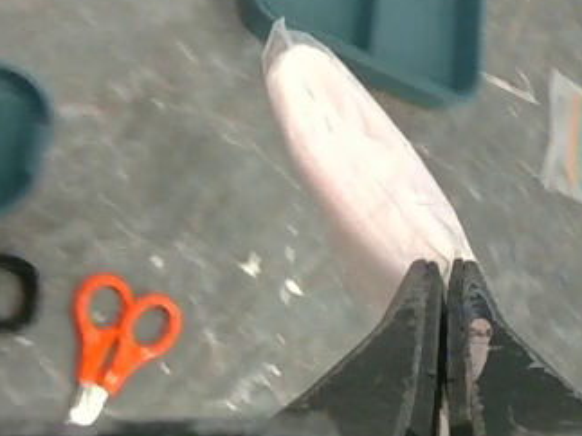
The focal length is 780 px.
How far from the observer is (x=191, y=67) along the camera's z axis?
41.3 centimetres

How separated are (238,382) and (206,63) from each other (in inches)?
6.37

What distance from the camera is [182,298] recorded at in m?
0.381

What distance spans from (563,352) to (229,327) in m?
0.226

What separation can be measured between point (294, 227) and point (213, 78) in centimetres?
8.8

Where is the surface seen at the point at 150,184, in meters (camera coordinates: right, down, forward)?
(-0.063, -0.016, 0.387)

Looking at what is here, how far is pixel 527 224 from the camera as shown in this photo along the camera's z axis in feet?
1.630

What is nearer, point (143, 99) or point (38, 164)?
point (38, 164)

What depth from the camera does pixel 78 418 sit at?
1.138ft

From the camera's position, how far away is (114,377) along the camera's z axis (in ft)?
1.168

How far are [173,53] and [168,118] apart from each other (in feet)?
0.116

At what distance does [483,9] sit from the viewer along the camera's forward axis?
493 millimetres

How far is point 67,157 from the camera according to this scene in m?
0.373

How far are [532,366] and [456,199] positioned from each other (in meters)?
0.392

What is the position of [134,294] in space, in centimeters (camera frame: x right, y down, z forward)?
(-6.7, 3.4, 37.1)

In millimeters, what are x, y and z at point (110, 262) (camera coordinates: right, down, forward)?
(-77, 19, 370)

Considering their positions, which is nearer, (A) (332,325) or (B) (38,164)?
(B) (38,164)

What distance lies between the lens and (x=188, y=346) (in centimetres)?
37.6

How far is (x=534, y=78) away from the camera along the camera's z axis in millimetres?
538

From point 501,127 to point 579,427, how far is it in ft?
1.513
